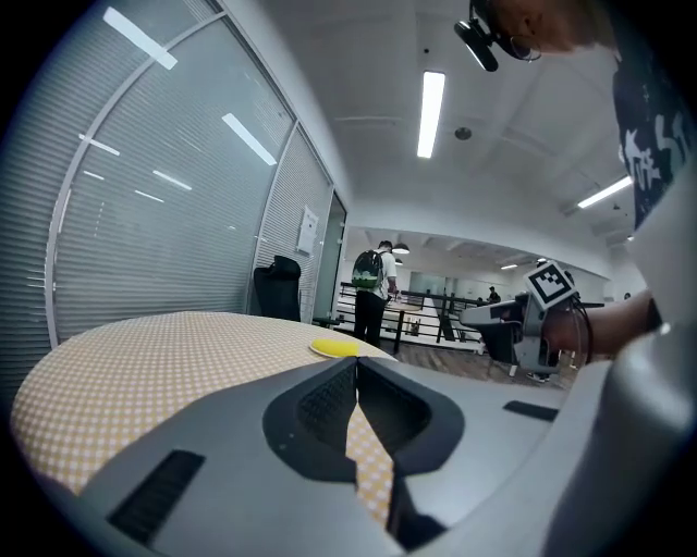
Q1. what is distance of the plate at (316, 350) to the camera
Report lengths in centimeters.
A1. It's roughly 50.2 centimeters from the lens.

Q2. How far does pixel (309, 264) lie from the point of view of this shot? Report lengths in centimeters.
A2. The depth is 191.4 centimeters.

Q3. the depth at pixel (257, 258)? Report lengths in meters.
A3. Roughly 1.102 meters from the viewpoint.

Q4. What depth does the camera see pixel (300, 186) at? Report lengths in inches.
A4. Roughly 57.3 inches from the viewpoint.

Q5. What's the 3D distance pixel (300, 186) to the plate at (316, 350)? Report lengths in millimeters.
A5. Roughly 1523 millimeters in a straight line.

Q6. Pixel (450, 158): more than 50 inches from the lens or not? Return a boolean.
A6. true

